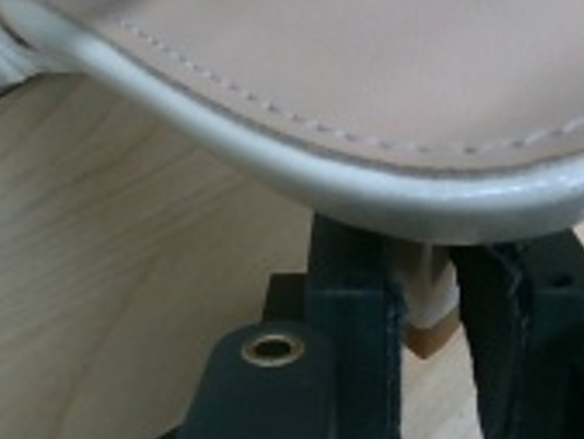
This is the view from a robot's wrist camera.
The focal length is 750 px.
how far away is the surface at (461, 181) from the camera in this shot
about 0.073 metres
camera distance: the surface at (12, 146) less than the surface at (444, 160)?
no
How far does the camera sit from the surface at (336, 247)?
about 0.093 metres
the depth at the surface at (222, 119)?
about 0.088 metres
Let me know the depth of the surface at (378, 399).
about 0.085 metres
